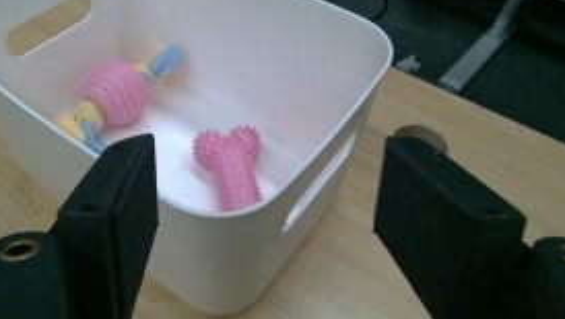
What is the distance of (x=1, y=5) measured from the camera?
296mm

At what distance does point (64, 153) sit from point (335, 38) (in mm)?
187

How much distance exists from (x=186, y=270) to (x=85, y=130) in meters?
0.182

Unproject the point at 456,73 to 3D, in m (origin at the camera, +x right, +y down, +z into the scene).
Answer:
(0.526, -0.265, 1.434)

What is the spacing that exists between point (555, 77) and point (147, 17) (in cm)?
150.3

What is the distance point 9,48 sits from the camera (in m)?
0.463

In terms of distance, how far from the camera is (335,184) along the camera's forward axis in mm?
319

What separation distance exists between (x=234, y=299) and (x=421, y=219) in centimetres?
21.0

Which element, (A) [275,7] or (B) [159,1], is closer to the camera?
(A) [275,7]

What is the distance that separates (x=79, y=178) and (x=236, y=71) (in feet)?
0.587

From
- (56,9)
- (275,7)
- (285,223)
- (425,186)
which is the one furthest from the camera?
(56,9)

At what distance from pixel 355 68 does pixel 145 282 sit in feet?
0.694

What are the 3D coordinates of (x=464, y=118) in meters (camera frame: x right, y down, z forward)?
(0.173, -0.040, 0.453)

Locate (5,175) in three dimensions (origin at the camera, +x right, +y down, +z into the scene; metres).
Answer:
(-0.240, 0.014, 0.362)

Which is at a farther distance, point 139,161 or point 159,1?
point 159,1

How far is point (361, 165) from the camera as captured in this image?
0.405m

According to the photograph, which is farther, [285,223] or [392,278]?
[392,278]

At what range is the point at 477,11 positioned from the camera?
1.700 m

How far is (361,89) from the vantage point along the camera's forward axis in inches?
12.34

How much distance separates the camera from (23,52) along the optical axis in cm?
46.3

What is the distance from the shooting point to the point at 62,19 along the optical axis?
0.502 m

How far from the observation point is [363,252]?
352mm

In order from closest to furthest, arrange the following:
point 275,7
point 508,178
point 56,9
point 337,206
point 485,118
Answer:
1. point 275,7
2. point 337,206
3. point 508,178
4. point 485,118
5. point 56,9
